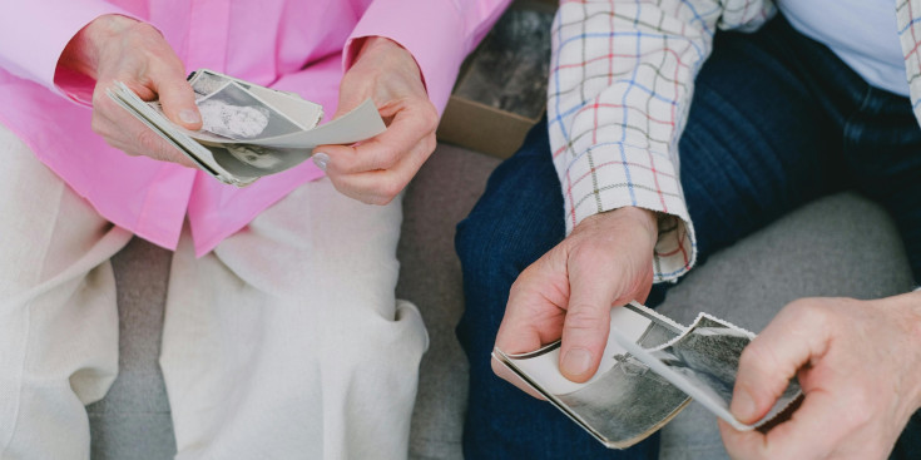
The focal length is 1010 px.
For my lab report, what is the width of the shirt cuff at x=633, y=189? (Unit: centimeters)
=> Roughly 10.5 centimeters.
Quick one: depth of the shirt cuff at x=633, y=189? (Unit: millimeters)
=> That's 630 millimeters.
